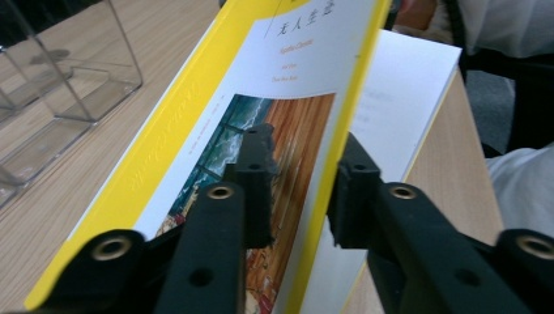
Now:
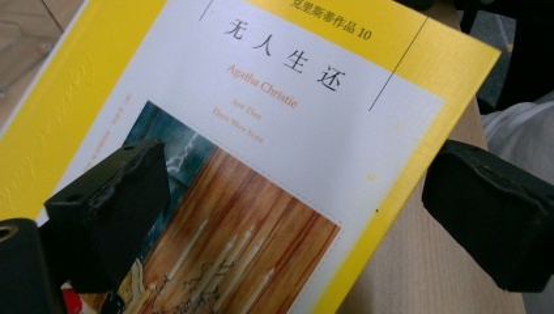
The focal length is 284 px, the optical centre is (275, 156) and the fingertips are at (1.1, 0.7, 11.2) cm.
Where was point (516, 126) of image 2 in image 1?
[520, 164]
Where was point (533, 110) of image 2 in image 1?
[534, 153]
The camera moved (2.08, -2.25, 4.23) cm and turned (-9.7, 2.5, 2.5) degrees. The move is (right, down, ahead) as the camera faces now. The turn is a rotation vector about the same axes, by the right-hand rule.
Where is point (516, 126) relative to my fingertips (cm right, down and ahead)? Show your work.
Match in image 1: (520, 164)
Lens distortion: small
Corrected for the turn = (520, 164) rotated by (9.7, -2.5, -2.5) degrees = (501, 106)
Parallax in y = 106 - 126 = -20 px
Pixels from centre = 106 - 156 = -50 px
Depth = (focal length × move down - pixels from centre × move ahead) / parallax = (284 × (-2.25) - (-50) × 4.23) / (-20) = (-639 - (-211.5)) / (-20) = -427.5 / (-20) = 21.4 cm
Right of the camera ≈ 18.4 cm
Down from the camera ≈ -2.3 cm
Offset = (right, down, depth) - fingertips = (18.4, -2.3, 21.4) - (1.1, 0.7, 11.2) = (17.3, -3.0, 10.2) cm
Is that point where the fingertips would close? no
